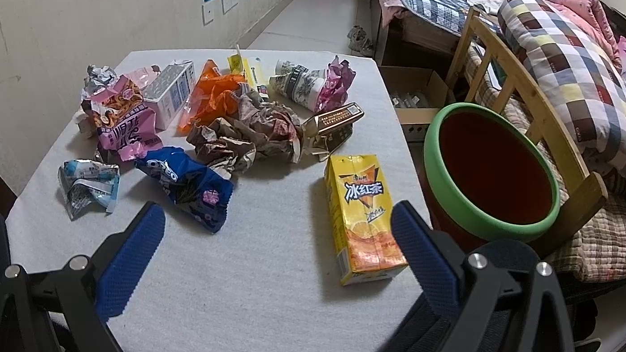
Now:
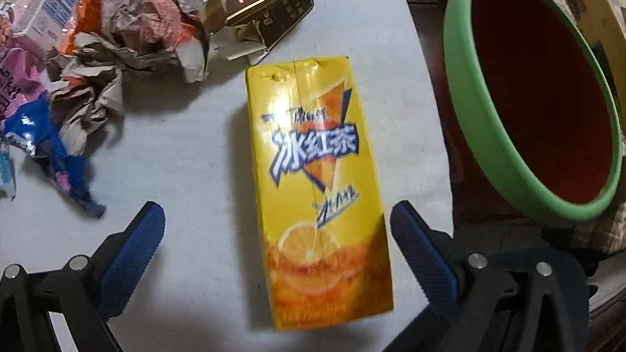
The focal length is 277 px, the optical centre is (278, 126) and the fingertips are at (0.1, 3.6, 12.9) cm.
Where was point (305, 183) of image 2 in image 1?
[360, 204]
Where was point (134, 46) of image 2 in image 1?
[266, 135]
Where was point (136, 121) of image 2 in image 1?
[247, 181]
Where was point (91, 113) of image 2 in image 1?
[232, 165]
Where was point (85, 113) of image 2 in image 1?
[227, 164]
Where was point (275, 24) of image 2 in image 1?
[333, 141]
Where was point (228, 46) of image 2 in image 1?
[309, 148]
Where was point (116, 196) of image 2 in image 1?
[230, 222]
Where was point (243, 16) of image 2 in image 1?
[326, 132]
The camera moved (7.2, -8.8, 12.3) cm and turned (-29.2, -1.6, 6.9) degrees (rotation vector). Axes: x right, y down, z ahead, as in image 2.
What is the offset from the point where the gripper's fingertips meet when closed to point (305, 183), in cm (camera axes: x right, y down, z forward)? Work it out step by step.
Same point in image 1: (360, 204)
Lens distortion: small
Corrected for the turn = (360, 204) rotated by (29.2, 1.6, -6.9) degrees = (369, 49)
Shift in y = 49 - 183 = -134 px
Pixels from centre = 49 - 126 = -77 px
Depth = (focal length * move down - pixels from centre * move ahead) / shift = (277 * (-8.8) - (-77) * 12.3) / (-134) = (-2437.6 - (-947.1)) / (-134) = -1490.5 / (-134) = 11.1 cm
Right of the camera = (x - centre x) * depth / focal length = (305 - 278) * 11.1 / 277 = 1.1 cm
Down from the camera = (y - centre y) * depth / focal length = (183 - 126) * 11.1 / 277 = 2.3 cm
From the fingertips = (right, down, depth) - fingertips = (1.1, 2.3, 11.1) - (0.1, 3.6, 12.9) = (1.0, -1.3, -1.8) cm
Between the fingers? maybe
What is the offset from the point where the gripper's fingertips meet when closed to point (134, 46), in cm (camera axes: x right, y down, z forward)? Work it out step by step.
Same point in image 1: (266, 135)
Lens distortion: too large to triangulate
Depth: about 14.3 cm
Right of the camera: about -8.5 cm
Down from the camera: about -4.7 cm
From the fingertips = (right, down, depth) - fingertips = (-8.5, -4.7, 14.3) - (0.1, 3.6, 12.9) = (-8.6, -8.3, 1.4) cm
Between the fingers? no
